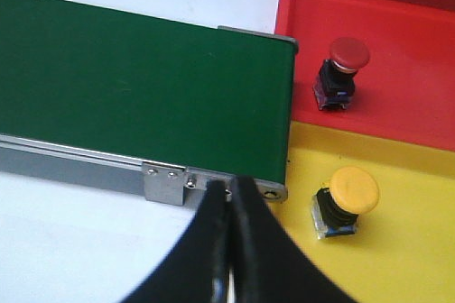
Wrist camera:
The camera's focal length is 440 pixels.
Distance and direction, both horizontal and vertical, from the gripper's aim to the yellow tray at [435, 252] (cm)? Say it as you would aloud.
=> Right: seventeen centimetres, down: nineteen centimetres
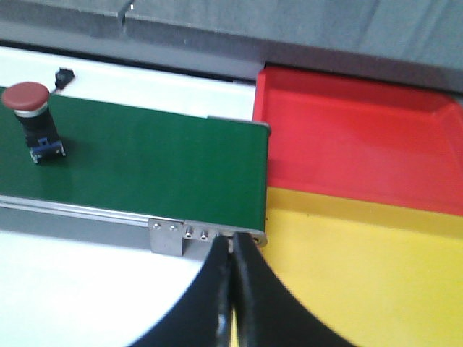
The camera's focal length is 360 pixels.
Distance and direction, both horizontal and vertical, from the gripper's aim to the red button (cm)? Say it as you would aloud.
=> Left: seventeen centimetres, up: two centimetres
